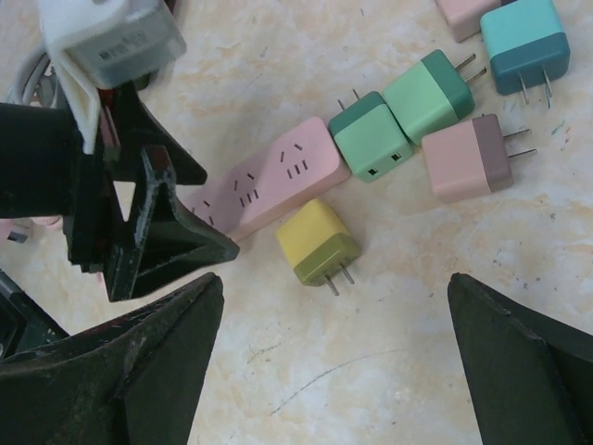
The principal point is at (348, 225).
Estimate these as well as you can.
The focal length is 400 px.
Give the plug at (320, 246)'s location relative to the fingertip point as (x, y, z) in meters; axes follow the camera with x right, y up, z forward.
-0.014, 0.007, 0.107
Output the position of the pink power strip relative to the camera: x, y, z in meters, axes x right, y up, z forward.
-0.038, 0.037, 0.274
